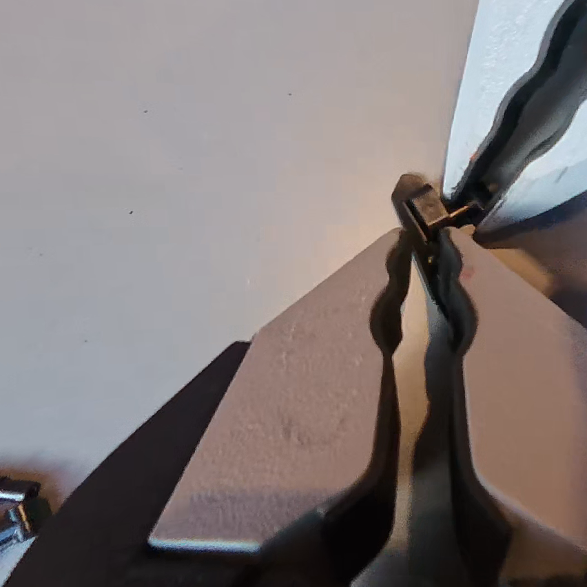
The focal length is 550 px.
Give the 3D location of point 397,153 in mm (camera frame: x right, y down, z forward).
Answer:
(32, -41, 160)

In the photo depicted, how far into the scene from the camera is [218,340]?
15.5 centimetres

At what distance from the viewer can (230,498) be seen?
0.074m

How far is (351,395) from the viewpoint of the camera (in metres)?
0.085

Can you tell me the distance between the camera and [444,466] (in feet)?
0.454

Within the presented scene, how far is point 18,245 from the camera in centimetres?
16.9

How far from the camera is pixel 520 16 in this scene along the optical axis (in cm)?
11.6

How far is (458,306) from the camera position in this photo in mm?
101

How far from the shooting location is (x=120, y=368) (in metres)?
0.157

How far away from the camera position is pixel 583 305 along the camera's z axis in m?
0.141
